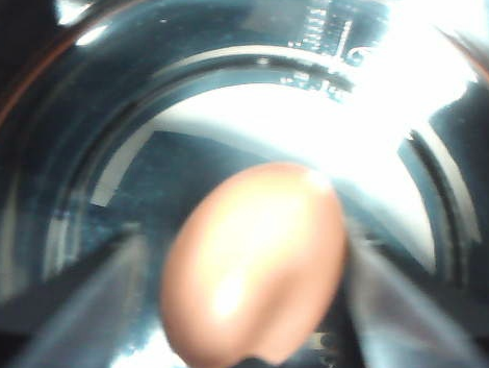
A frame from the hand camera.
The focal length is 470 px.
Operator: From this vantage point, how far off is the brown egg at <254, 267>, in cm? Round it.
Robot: 11
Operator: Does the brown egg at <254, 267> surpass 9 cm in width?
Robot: no
